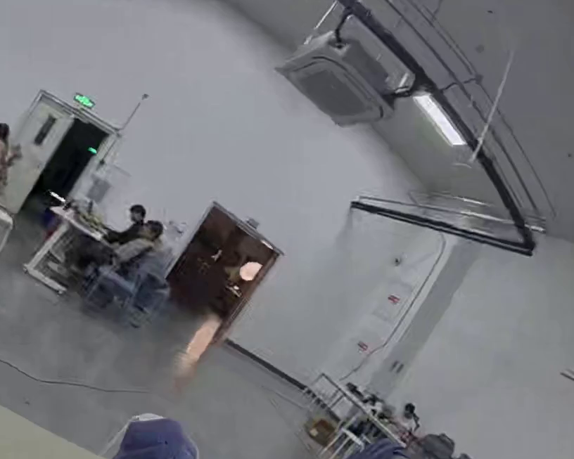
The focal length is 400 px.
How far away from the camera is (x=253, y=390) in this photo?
5570 mm

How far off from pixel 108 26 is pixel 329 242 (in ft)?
18.783

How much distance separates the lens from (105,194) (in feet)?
19.955

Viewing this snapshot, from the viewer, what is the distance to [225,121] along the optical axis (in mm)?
6973

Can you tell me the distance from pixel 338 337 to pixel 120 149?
5898 mm

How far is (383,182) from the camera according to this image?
8619 millimetres

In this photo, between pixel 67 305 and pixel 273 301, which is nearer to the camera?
pixel 67 305

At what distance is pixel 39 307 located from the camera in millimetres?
2967

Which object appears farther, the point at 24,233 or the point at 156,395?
the point at 24,233

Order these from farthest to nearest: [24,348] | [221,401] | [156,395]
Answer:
[221,401] → [156,395] → [24,348]

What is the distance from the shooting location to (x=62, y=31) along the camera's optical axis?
5.550 meters

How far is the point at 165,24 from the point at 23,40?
2.436 meters

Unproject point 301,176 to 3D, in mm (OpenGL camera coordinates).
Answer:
(299, 998, -7752)

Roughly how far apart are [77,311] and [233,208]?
4.007 meters

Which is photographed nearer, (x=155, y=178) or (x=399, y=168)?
(x=155, y=178)

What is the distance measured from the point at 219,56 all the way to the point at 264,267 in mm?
3977

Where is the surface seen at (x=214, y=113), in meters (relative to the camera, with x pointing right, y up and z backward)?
(-1.160, 2.053, -6.877)

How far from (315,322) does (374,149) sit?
3791 millimetres

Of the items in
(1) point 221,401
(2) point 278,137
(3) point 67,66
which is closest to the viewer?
(1) point 221,401

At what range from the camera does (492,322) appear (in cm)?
693.7

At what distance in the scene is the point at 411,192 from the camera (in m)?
9.020

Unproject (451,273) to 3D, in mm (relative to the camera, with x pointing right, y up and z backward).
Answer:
(3441, -749, -8028)

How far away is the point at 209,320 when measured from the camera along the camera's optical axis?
764.3cm
